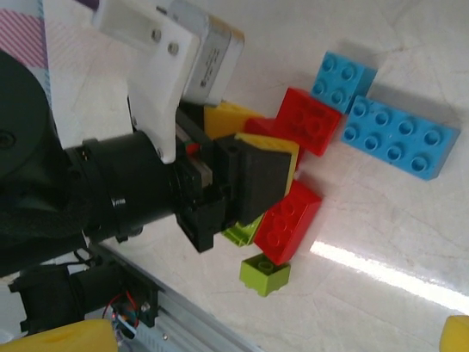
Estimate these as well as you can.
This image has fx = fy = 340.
Pushing the small green brick seen at (261, 275) over toward the blue brick seen at (410, 142): left or right, camera view?
Answer:
right
If this photo is mirrored horizontally, which side of the small green brick seen at (261, 275) will the blue brick seen at (410, 142) be on, left or right?
Answer:
left
